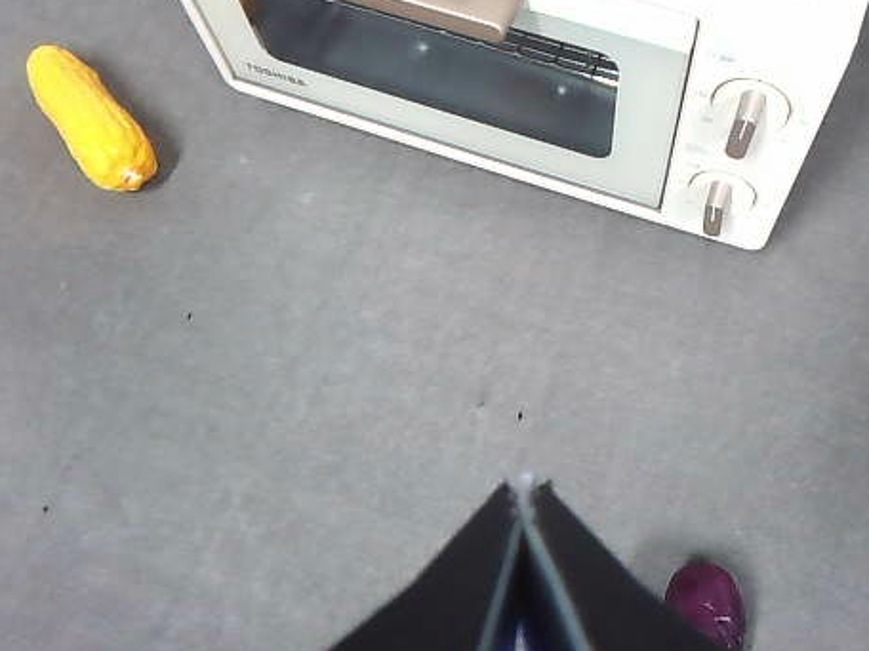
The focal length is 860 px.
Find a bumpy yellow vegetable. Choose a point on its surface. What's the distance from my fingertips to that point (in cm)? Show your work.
Where the fingertips would meet: pixel (529, 503), depth ≈ 13.4 cm
Bumpy yellow vegetable: pixel (109, 145), depth ≈ 53.8 cm
Forward = object depth - fingertip depth = 53.8 - 13.4 = 40.4 cm
Right of the fingertips ≈ -26.2 cm
Down from the fingertips ≈ -14.6 cm
Straight-line distance = √(forward² + right² + down²) = √(40.4² + (-26.2)² + (-14.6)²) = 50.3 cm
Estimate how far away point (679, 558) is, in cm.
47.2
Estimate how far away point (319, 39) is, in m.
0.486
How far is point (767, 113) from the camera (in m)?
0.397
